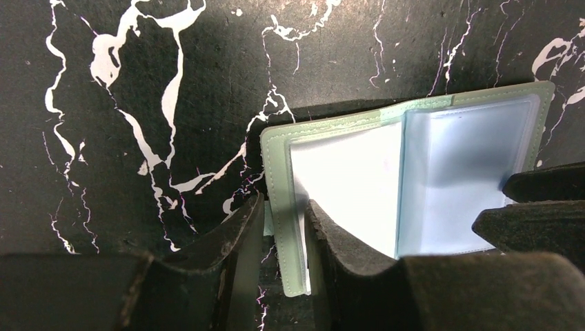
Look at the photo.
Q: How far off is the surface at [294, 209] from whoever took this picture?
A. 0.10 meters
B. 0.16 meters
A: B
Q: Please estimate how far the surface at [448, 168] lies from the surface at [552, 27].
A. 0.09 meters
B. 0.13 meters
A: A
Q: What's the range from the camera to the surface at [517, 107]?
A. 0.15 meters
B. 0.10 meters
A: A
Q: depth from camera for the surface at [552, 27]
A. 0.25 meters
B. 0.15 meters
A: B
Q: What depth would a depth sensor at the camera report for the surface at [45, 75]?
A. 0.24 meters
B. 0.03 meters
C. 0.06 meters
D. 0.12 meters
A: D
Q: Quick check: how far is the surface at [443, 45] from the surface at [45, 75]?
A. 0.51 meters
B. 0.30 meters
C. 0.18 meters
D. 0.10 meters
A: C
